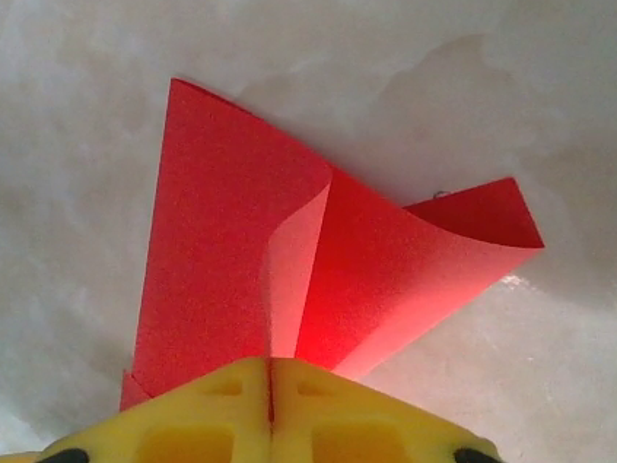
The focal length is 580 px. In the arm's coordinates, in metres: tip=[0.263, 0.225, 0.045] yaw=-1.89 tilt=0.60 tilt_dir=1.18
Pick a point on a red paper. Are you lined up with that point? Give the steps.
Red paper: pixel (279, 259)
Going straight down, the gripper lands at: (354, 292)
Error right in the image: about -0.018 m
Error up in the image: about 0.001 m
Image right, in the arm's axes = (cos(yaw), sin(yaw)) = (cos(-1.89), sin(-1.89)) = (-0.314, -0.949)
Image up, in the arm's axes = (-sin(yaw), cos(yaw)) = (0.949, -0.314)
Move = error right * image right + error up * image up = -0.018 * (-0.314, -0.949) + 0.001 * (0.949, -0.314) = (0.007, 0.017) m
New position = tip + move = (0.263, 0.225) + (0.007, 0.017) = (0.270, 0.242) m
Distance to move = sqrt(0.007^2 + 0.017^2) = 0.018 m
Lined up (within 0.02 m)? 0.018 < 0.02, so yes
